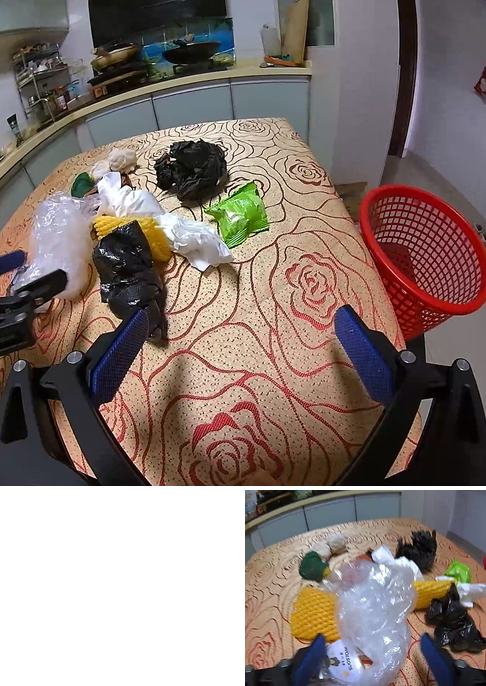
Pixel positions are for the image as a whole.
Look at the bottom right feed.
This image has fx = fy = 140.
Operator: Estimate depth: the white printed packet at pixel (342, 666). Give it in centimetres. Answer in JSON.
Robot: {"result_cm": 10.2}
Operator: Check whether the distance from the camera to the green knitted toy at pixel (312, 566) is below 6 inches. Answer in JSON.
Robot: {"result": false}
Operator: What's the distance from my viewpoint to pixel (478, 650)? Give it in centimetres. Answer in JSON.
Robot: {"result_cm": 11.9}
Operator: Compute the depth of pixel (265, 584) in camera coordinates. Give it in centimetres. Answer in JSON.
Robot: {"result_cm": 25.2}
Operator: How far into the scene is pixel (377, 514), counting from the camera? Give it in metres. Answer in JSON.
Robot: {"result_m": 1.005}
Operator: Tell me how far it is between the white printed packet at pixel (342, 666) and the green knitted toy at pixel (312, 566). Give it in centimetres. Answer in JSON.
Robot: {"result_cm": 17.3}
